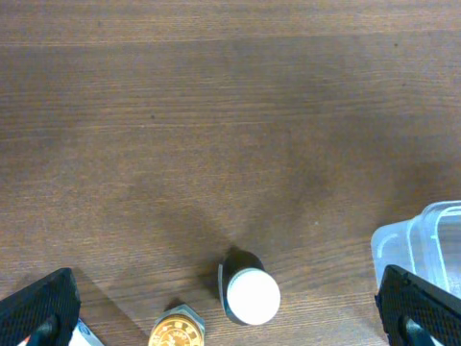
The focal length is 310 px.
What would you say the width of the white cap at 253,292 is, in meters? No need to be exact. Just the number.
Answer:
0.03
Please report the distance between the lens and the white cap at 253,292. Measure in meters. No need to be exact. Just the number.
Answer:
0.18
